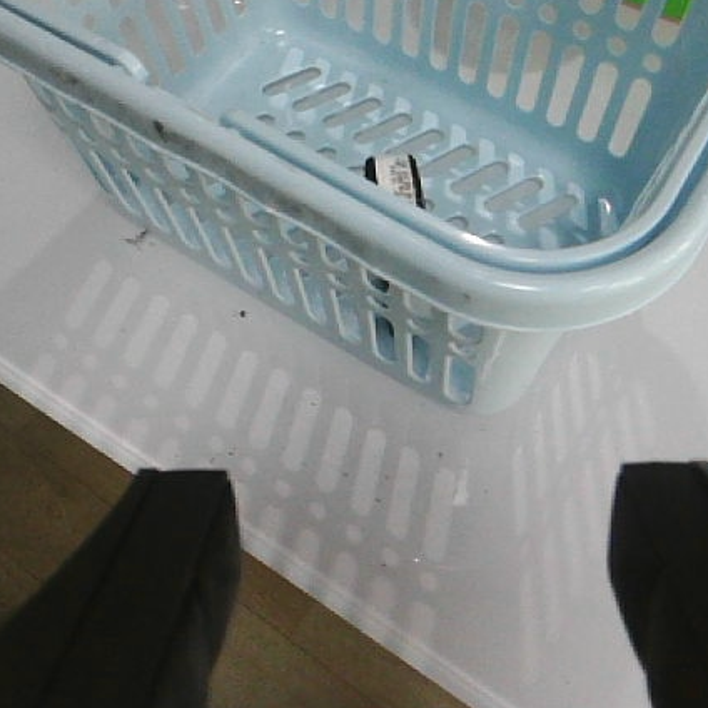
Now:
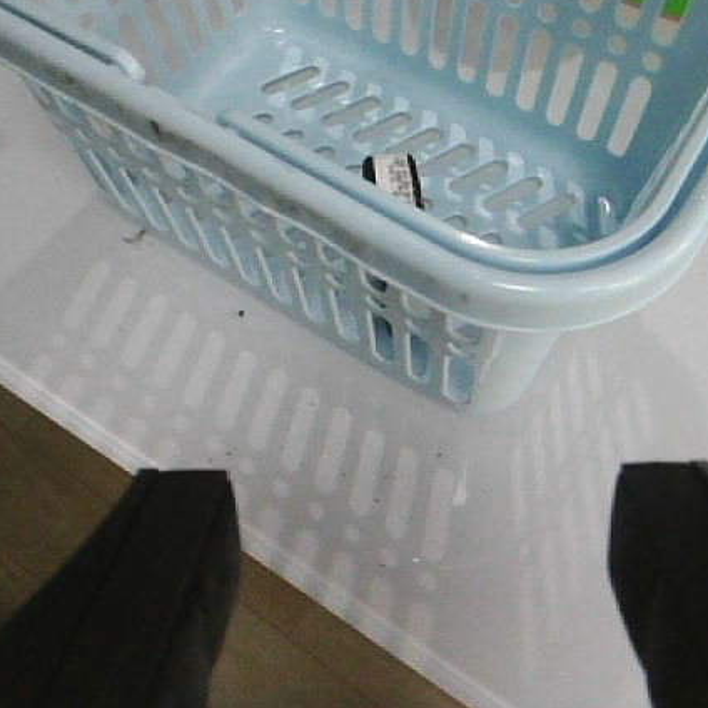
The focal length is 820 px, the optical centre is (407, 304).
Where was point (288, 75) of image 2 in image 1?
[289, 77]
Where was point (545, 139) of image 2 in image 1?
[546, 140]
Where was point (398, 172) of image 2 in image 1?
[399, 173]
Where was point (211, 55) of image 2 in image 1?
[212, 57]
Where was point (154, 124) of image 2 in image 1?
[157, 124]
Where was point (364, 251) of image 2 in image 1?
[367, 251]
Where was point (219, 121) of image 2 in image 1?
[222, 121]
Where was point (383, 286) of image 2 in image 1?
[385, 286]
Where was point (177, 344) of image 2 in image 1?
[179, 345]
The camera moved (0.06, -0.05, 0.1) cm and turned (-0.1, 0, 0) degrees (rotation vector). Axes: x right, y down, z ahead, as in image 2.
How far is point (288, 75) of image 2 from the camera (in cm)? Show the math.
In image 1: (289, 77)
Lens distortion: small
With the camera's turn undone = (289, 77) rotated by (0.1, 0, 0) degrees = (289, 75)
Shift in x = 289 − 288 = 1 px, too small to triangulate
Estimated depth ≈ 50.1 cm
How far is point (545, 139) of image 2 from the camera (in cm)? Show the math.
In image 1: (546, 140)
Lens distortion: small
With the camera's turn undone = (546, 140) rotated by (0.1, 0, 0) degrees = (546, 139)
Shift in x = 546 − 545 = 1 px, too small to triangulate
Estimated depth ≈ 47.0 cm
